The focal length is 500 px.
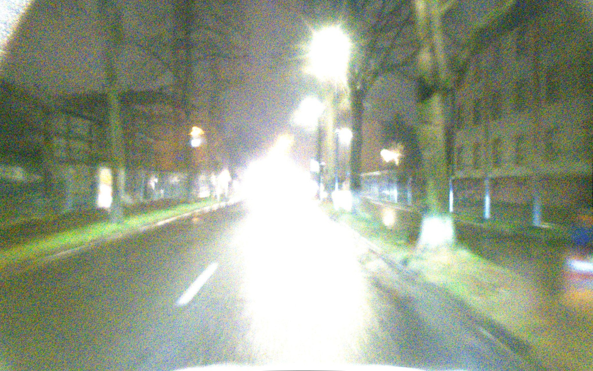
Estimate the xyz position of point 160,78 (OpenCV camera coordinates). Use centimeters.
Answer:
(-883, -619, 3135)

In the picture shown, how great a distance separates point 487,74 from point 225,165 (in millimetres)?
22744

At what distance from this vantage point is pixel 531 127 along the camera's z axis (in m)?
30.8

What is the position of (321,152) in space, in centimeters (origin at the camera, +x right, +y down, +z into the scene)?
(212, -290, 5097)

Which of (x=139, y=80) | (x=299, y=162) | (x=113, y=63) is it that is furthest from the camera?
(x=299, y=162)

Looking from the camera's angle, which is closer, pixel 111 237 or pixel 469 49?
pixel 469 49

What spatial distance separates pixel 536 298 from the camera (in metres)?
6.06

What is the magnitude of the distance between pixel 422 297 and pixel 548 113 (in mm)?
25948

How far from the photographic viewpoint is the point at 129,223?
16.1 meters

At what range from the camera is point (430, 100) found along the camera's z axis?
10.0 metres

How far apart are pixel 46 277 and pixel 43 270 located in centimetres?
125

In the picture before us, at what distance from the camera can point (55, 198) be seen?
78.7 feet

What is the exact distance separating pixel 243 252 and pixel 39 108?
32.4 metres

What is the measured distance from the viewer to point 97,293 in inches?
277

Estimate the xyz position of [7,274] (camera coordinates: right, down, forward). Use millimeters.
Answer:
(-5014, 1501, 8518)

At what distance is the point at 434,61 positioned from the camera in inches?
374

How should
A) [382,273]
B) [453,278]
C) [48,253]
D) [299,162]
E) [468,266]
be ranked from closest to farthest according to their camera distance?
[453,278]
[468,266]
[382,273]
[48,253]
[299,162]

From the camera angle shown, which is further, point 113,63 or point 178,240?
point 113,63

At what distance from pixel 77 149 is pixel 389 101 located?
1098 inches

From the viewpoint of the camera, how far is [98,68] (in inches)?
619

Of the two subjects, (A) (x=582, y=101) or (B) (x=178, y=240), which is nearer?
(B) (x=178, y=240)

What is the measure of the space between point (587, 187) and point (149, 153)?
178ft

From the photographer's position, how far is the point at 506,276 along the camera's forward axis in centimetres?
745
